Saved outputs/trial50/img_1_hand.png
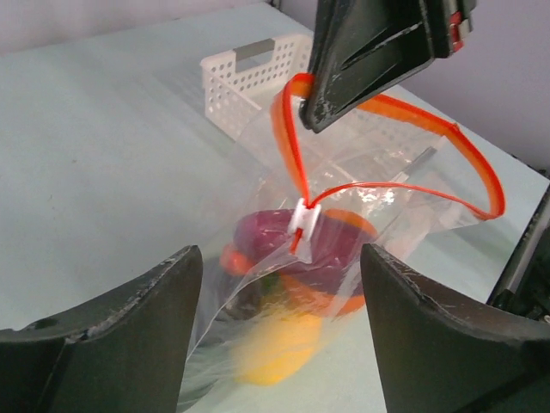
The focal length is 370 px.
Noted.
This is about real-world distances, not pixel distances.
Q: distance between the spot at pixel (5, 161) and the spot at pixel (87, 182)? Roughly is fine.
approximately 4 inches

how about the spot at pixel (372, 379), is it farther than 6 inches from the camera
yes

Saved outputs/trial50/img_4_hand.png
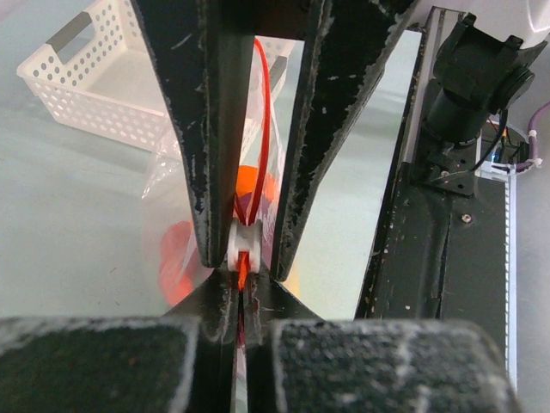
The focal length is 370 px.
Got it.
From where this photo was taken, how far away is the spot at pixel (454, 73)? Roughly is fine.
approximately 16 inches

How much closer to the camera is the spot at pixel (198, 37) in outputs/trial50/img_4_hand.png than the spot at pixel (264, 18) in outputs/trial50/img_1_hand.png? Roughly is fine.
28 inches

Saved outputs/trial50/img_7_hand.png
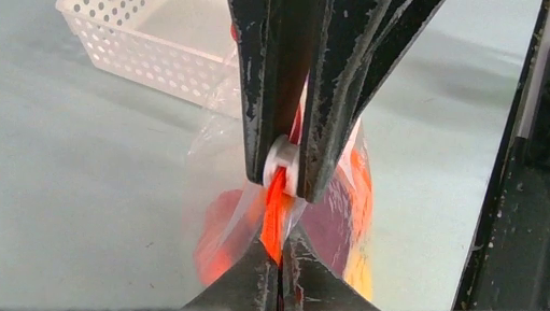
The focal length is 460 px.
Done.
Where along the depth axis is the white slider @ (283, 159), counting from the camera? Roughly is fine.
approximately 5 inches

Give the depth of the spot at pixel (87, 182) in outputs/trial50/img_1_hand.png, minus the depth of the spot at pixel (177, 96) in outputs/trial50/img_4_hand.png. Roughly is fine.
14 inches

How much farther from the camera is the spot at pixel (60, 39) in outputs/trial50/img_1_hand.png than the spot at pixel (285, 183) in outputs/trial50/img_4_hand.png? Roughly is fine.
20 inches

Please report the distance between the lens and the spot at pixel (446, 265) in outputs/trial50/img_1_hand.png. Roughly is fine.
approximately 18 inches

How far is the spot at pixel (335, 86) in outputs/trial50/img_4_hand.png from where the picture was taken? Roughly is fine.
approximately 3 inches

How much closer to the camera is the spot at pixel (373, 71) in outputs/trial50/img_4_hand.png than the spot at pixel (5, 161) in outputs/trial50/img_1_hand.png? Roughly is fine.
14 inches

